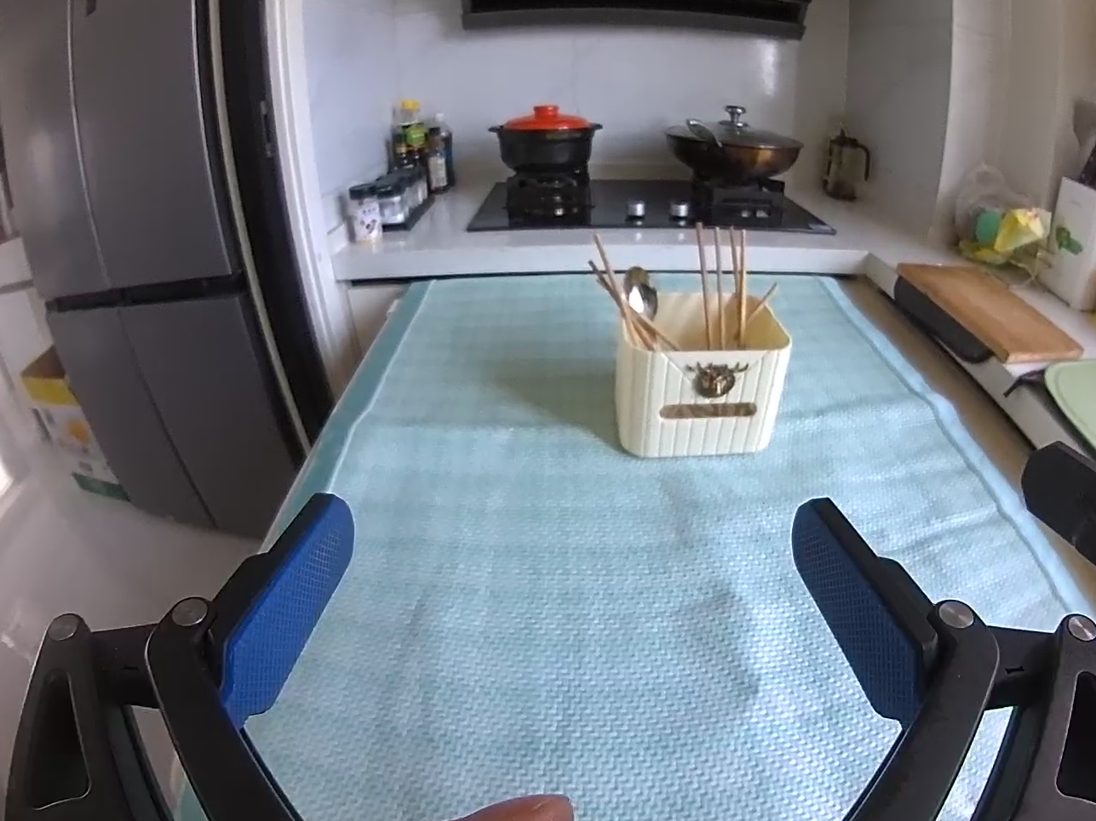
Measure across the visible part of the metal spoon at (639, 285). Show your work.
Physical size ~ 5.5 cm
Edge pixels: (634, 266), (648, 319)
Apparent size = sqrt((648 - 634)**2 + (319 - 266)**2) = 55 px
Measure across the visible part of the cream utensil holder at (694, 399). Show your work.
Physical size ~ 15.4 cm
Edge pixels: (616, 371), (782, 383)
Apparent size = sqrt((782 - 616)**2 + (383 - 371)**2) = 166 px
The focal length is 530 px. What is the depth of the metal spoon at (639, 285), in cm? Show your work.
Depth = focal length * physical size / apparent size = 530 * 5.5 / 55 = 53.0 cm
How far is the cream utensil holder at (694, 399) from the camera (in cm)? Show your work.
Depth = focal length * physical size / apparent size = 530 * 15.4 / 166 = 49.2 cm
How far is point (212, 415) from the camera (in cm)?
97.1
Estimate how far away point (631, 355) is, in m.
0.449
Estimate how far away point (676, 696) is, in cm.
28.7
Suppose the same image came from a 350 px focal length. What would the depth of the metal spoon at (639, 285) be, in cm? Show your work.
Depth = focal length * physical size / apparent size = 350 * 5.5 / 55 = 35.0 cm
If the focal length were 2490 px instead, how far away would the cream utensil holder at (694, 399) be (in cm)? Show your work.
Depth = focal length * physical size / apparent size = 2490 * 15.4 / 166 = 231.0 cm
